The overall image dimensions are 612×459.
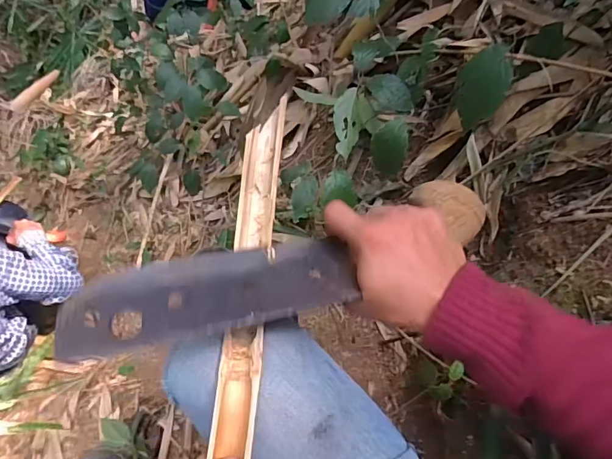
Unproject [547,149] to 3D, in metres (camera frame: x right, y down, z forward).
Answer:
(0.324, -0.107, 0.615)

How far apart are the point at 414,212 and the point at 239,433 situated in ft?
0.687

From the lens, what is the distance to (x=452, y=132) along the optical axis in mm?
732

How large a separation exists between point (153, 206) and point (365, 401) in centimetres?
128.0

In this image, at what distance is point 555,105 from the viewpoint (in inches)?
24.03

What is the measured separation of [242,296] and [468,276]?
6.64 inches

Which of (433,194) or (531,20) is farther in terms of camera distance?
(531,20)

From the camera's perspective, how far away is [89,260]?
1.975 meters

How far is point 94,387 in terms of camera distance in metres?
1.106

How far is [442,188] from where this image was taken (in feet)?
1.463

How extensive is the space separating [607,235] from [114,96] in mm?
2439

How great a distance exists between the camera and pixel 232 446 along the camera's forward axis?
0.325 meters

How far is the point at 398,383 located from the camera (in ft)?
2.378

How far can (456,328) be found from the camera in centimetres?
32.2

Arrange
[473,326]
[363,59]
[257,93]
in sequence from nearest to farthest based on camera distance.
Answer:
[473,326] < [363,59] < [257,93]

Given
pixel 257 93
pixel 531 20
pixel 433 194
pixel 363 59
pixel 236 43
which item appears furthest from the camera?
pixel 236 43

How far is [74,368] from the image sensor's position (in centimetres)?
144.9

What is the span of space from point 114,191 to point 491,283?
173.9cm

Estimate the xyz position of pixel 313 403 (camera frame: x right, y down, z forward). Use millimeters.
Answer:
(6, 135, 357)

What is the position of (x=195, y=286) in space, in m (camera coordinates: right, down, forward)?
(-0.080, 0.041, 0.332)

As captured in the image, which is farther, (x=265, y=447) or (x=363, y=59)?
(x=363, y=59)

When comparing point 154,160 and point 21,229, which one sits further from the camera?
point 154,160

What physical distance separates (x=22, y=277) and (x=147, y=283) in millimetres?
1051
